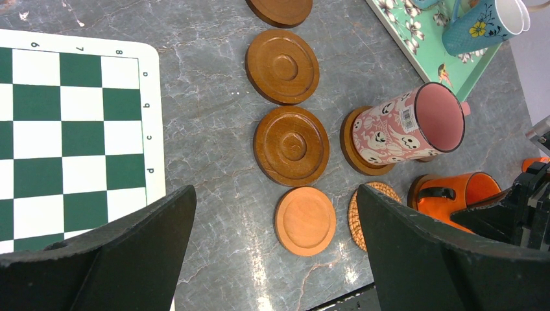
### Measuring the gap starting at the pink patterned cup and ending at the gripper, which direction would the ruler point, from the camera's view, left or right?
left

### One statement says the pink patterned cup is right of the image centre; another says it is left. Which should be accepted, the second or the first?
the first

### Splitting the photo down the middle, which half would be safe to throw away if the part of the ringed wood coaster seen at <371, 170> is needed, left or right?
left

